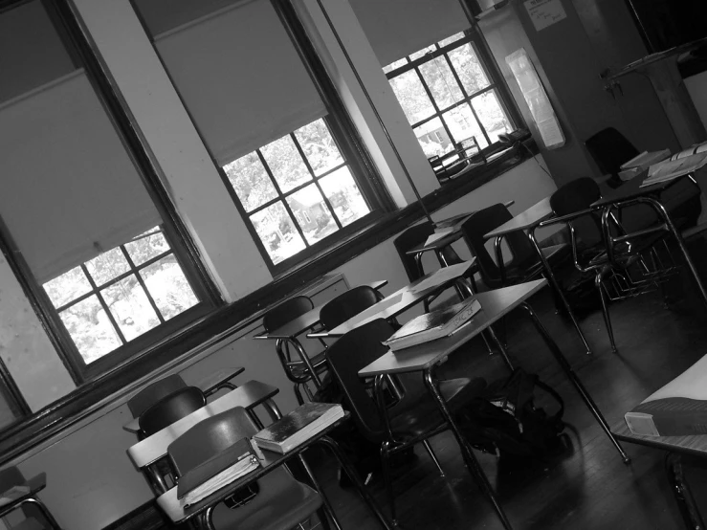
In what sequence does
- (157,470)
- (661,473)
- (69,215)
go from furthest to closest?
(69,215)
(157,470)
(661,473)

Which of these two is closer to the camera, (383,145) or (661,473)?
(661,473)

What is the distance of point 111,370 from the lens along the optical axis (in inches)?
209

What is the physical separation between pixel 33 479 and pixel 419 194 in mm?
3769

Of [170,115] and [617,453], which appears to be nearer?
[617,453]

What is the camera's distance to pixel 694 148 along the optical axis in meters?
3.83

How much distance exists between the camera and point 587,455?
10.2ft

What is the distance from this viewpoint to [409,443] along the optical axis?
3.03 m

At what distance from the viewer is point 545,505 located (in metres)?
2.89

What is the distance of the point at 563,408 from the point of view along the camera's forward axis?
3408 mm

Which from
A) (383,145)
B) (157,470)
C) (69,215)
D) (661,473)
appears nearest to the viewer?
(661,473)

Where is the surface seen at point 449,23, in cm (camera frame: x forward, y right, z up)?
(691, 89, 225)

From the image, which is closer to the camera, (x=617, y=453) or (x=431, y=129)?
(x=617, y=453)

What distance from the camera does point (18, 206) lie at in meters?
5.32

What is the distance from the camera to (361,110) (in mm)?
6379

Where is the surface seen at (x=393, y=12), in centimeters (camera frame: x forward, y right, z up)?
(674, 36, 229)

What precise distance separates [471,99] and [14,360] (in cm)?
453

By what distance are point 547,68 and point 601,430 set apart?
396 cm

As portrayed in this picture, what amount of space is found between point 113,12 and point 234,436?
392 cm

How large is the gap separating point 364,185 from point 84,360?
274 cm

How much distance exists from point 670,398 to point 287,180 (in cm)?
506

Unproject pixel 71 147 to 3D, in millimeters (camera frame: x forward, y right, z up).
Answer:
(5496, -2088, 867)

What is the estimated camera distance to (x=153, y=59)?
571 cm
